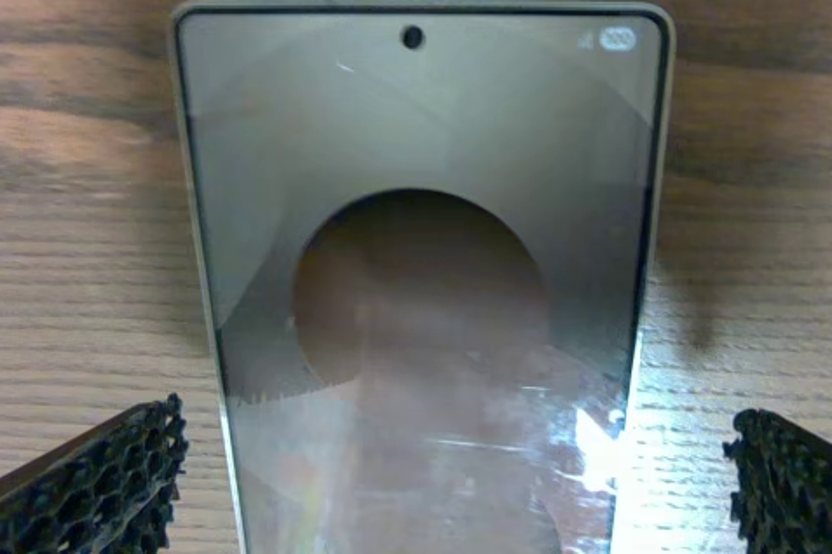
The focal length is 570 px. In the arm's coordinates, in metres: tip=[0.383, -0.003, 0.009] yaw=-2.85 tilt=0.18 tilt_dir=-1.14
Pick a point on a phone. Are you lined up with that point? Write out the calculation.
Phone: at (422, 258)
Going straight down, the gripper lands at: (466, 407)
Error right in the picture ≈ -0.008 m
Error up in the picture ≈ 0.030 m
Picture right, in the arm's axes = (cos(yaw), sin(yaw)) = (cos(-2.85), sin(-2.85)) = (-0.958, -0.287)
Picture up, in the arm's axes = (-sin(yaw), cos(yaw)) = (0.287, -0.958)
Move = error right * picture right + error up * picture up = -0.008 * (-0.958, -0.287) + 0.030 * (0.287, -0.958) = (0.016, -0.026) m
Target = tip + move = (0.383, -0.003) + (0.016, -0.026) = (0.399, -0.029) m
Length of the move = sqrt(0.016^2 + (-0.026)^2) = 0.031 m
Lined up (within 0.02 m)? 0.031 >= 0.02, so no
